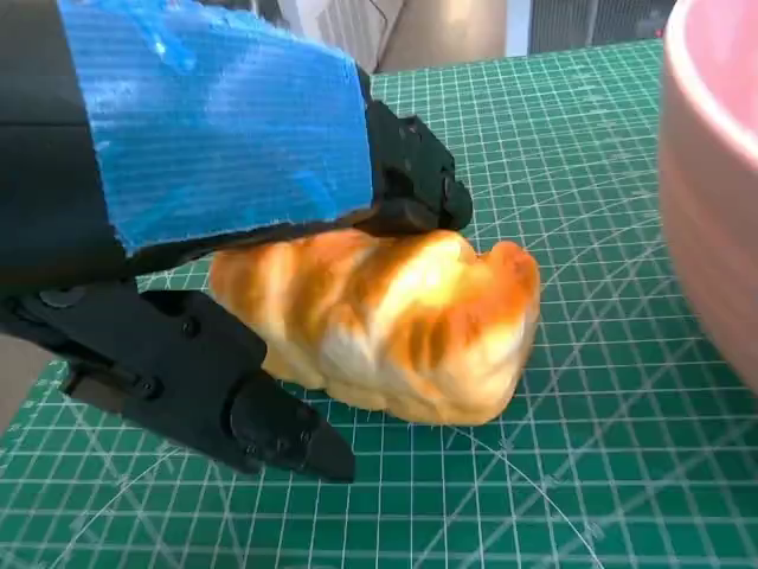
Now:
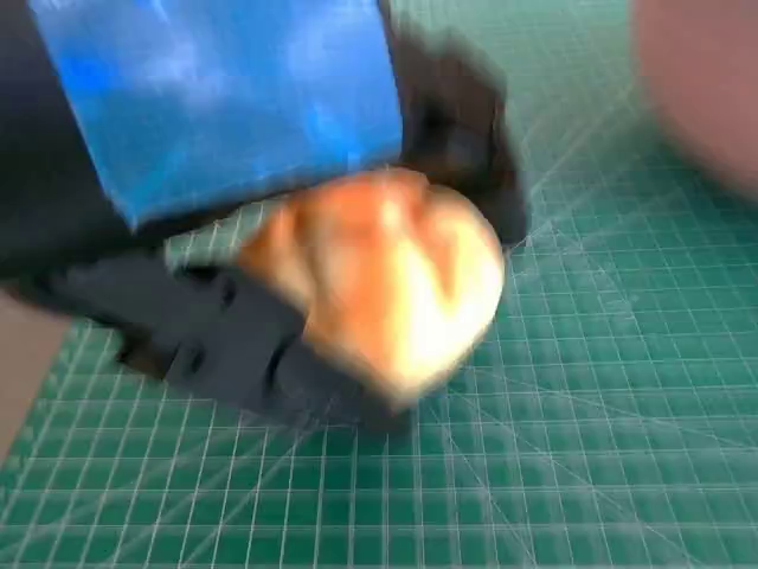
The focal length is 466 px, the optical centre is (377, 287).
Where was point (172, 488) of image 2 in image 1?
out of view
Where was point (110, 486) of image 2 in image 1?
out of view
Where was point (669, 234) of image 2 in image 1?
[720, 522]
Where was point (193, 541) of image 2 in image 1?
out of view
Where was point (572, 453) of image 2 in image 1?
out of view
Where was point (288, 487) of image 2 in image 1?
out of view
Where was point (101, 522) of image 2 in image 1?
out of view
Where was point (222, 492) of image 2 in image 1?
out of view
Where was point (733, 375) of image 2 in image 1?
out of view
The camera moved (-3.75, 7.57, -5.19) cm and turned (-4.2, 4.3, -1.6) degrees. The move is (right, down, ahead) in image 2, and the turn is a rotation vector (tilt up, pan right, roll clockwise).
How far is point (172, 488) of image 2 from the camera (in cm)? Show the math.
In image 1: out of view, so can't triangulate
Depth: about 13.6 cm
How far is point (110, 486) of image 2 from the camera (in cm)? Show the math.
In image 1: out of view, so can't triangulate
Depth: about 13.8 cm
